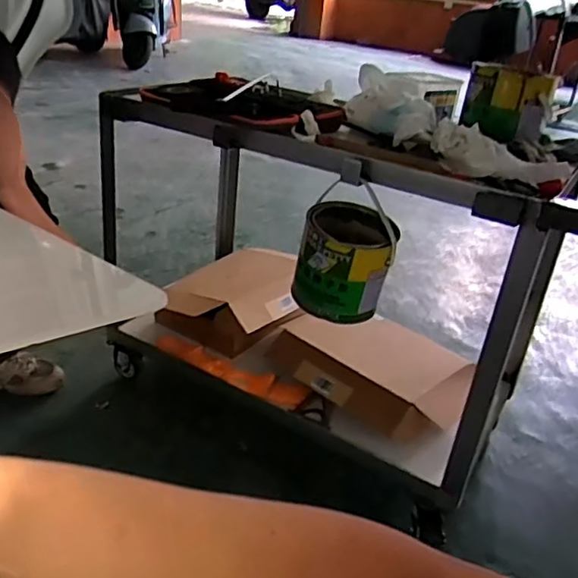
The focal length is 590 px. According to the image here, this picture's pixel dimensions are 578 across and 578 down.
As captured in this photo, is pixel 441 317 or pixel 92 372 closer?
pixel 92 372

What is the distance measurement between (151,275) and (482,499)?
1.217 metres

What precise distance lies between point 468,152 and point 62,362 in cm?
106.6

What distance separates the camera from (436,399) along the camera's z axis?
121.0 cm

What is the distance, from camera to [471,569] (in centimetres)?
32.6

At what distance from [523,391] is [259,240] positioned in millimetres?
1173

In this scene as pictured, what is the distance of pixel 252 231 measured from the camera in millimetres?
2348

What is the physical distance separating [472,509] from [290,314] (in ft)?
1.852

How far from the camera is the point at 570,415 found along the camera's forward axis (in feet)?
4.838

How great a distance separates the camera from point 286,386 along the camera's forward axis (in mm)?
1287

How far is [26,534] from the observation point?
0.887 ft

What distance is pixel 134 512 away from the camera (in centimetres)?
28.4

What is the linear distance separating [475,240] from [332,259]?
63.57 inches

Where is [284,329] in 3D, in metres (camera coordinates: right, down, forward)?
(-0.009, 0.092, 1.347)

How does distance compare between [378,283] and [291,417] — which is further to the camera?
[291,417]

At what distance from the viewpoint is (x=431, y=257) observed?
2273 millimetres

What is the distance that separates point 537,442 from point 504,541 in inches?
11.00

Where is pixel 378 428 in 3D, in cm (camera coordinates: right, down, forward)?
(17.8, 27.8, 117.5)

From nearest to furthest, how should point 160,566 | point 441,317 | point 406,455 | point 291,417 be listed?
point 160,566
point 406,455
point 291,417
point 441,317

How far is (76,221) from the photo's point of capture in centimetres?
219.5

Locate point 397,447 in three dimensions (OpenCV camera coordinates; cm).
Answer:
(20.6, 30.2, 112.9)

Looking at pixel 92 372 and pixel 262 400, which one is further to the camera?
pixel 92 372

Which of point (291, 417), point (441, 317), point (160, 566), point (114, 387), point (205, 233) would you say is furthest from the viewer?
point (205, 233)
